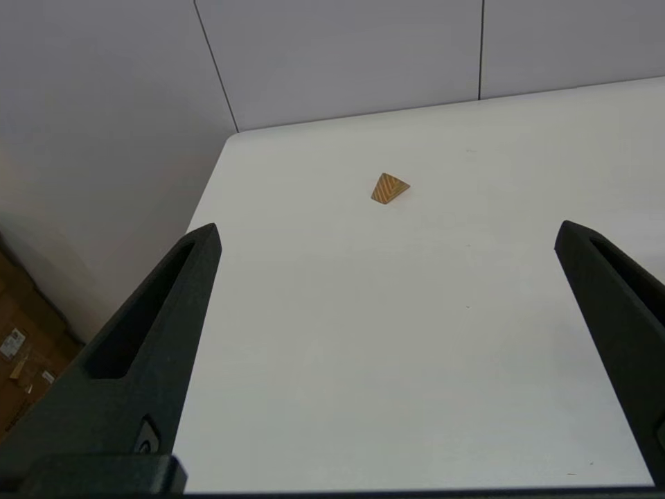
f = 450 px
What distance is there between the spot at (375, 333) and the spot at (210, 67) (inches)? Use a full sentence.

As the crow flies, the spot at (375, 333) to the spot at (210, 67) is 20.5 in.

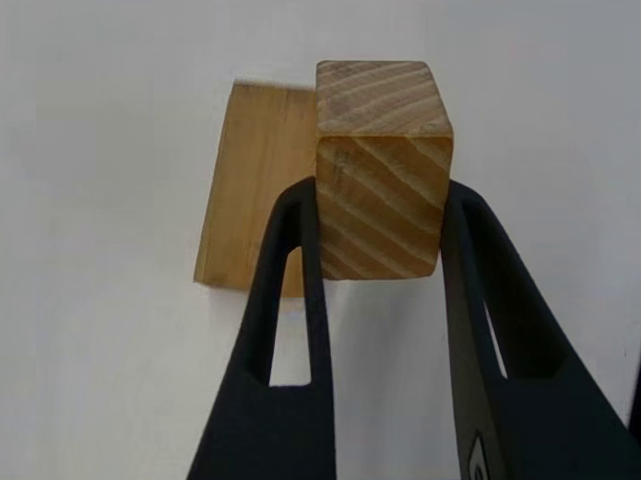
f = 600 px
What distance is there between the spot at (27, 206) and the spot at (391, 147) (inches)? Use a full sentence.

As the crow flies, the spot at (27, 206) to the spot at (391, 147) is 5.7 in.

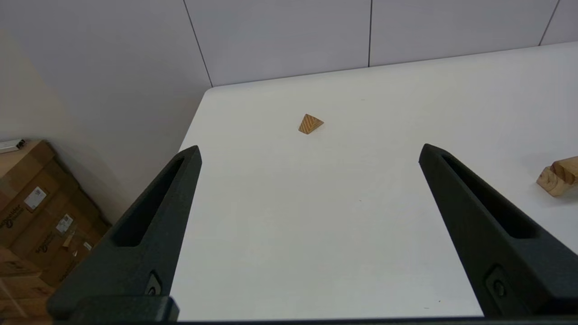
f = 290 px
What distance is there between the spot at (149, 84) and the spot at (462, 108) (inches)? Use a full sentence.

As the crow flies, the spot at (149, 84) to the spot at (462, 108) is 28.9 in.

